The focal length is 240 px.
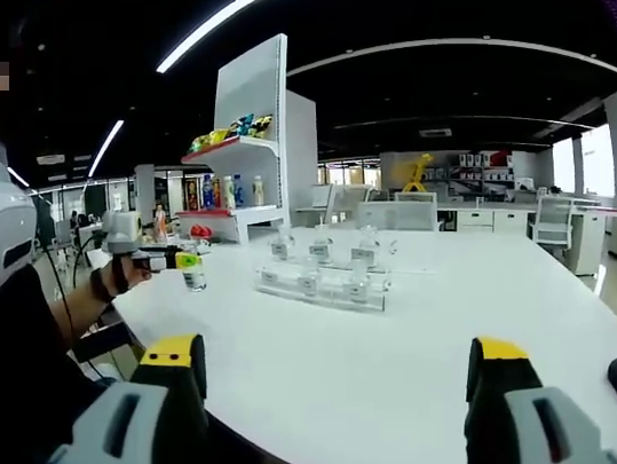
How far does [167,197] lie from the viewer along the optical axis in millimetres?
6553

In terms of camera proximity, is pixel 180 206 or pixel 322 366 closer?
pixel 322 366

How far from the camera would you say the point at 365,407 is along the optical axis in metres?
0.22

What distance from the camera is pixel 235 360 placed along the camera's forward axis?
33.0 centimetres

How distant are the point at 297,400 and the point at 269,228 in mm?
1442

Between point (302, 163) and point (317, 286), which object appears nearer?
point (317, 286)

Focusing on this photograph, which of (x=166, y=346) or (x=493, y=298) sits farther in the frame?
(x=493, y=298)

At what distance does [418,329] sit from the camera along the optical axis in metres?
0.37

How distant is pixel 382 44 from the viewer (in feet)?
7.13

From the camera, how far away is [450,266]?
0.63 meters

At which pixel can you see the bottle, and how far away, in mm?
(194, 278), 427 mm

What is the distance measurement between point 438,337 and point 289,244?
41.0cm

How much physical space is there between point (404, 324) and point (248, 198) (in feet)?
4.24

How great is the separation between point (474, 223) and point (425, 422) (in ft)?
7.89

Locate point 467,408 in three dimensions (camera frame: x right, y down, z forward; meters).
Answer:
(0.173, 0.208, 0.175)

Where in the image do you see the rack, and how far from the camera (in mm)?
(324, 289), 513 mm

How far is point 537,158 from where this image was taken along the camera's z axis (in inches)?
150.50

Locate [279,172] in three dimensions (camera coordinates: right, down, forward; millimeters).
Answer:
(-171, -346, 1380)

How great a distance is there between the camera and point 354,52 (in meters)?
2.36
